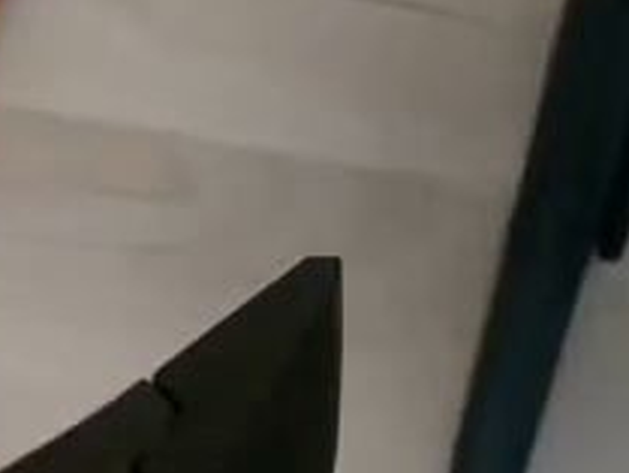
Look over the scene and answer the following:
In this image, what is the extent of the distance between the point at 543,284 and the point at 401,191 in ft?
0.07

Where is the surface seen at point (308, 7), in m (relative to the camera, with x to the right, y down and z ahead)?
(-0.001, -0.027, 0.114)

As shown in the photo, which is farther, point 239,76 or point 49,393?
point 49,393

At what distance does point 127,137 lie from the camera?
5.12 inches

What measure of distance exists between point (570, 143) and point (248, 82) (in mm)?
40

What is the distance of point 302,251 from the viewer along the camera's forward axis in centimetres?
13.1

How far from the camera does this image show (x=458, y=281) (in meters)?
0.13

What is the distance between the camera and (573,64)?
106mm

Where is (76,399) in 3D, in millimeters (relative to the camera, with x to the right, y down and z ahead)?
(-36, 24, 157)

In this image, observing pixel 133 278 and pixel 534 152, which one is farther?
pixel 133 278

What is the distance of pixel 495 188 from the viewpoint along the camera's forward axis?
0.389 feet

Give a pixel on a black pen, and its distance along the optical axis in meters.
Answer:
(549, 245), 0.116 meters

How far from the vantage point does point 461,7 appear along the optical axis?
0.355ft

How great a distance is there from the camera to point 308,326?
8.6 centimetres

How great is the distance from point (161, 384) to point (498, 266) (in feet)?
0.20

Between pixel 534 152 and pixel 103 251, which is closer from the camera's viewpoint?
pixel 534 152

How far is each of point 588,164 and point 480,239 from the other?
0.02 meters

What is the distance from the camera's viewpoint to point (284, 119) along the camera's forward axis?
0.12m
